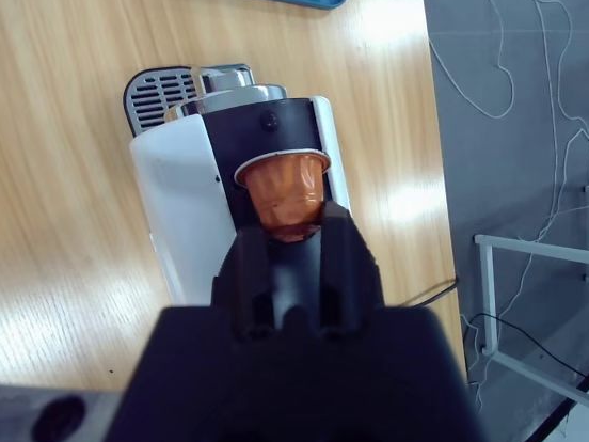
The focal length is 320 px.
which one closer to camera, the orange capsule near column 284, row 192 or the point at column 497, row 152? The orange capsule near column 284, row 192.
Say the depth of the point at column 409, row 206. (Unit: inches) About 18.3 in.
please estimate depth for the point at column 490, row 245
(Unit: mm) About 1643 mm.
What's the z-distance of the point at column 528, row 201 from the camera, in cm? About 192.8 cm.
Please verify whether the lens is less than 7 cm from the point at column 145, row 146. Nope.
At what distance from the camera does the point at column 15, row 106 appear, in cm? About 25.8 cm.
